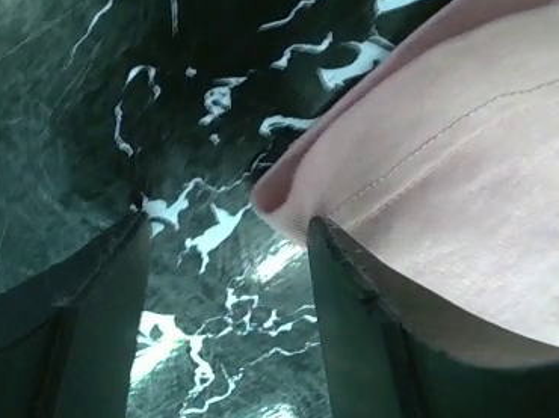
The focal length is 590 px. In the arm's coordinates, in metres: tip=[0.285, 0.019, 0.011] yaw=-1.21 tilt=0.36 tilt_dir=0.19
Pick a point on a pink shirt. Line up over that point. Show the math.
Pink shirt: at (535, 199)
Spot straight below the gripper: (226, 227)
Gap right in the picture ≈ 0.076 m
Gap up in the picture ≈ 0.011 m
Picture right, in the arm's axes = (cos(yaw), sin(yaw)) = (cos(-1.21), sin(-1.21)) = (0.353, -0.936)
Picture up, in the arm's axes = (-sin(yaw), cos(yaw)) = (0.936, 0.353)
Move = gap right × picture right + gap up × picture up = 0.076 × (0.353, -0.936) + 0.011 × (0.936, 0.353) = (0.037, -0.067) m
Target = tip + move = (0.285, 0.019) + (0.037, -0.067) = (0.322, -0.048) m
Length of the move = √(0.037² + (-0.067)²) = 0.077 m
Lined up before the move (within 0.02 m)? 0.077 ≥ 0.02, so no
